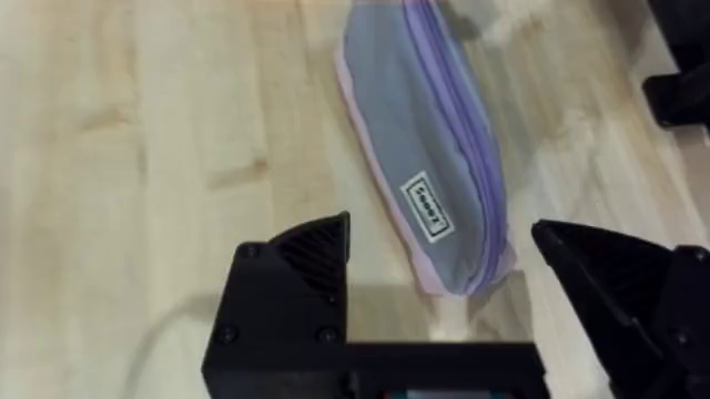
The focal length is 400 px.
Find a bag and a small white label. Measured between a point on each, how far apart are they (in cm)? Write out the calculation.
Bag: pixel (417, 114), depth ~ 23.8 cm
Small white label: pixel (433, 217), depth ~ 24.7 cm
Offset across the image ~ 6.2 cm
Depth offset = 24.7 - 23.8 = 0.9 cm
Straight-line distance = sqrt(offset across the image**2 + depth offset**2) = sqrt(6.2**2 + 0.9**2) = 6.3 cm
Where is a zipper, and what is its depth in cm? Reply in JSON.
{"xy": [442, 70], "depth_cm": 21.5}
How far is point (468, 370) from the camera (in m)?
0.10
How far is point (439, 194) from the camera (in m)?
0.24
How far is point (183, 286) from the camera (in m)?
0.28
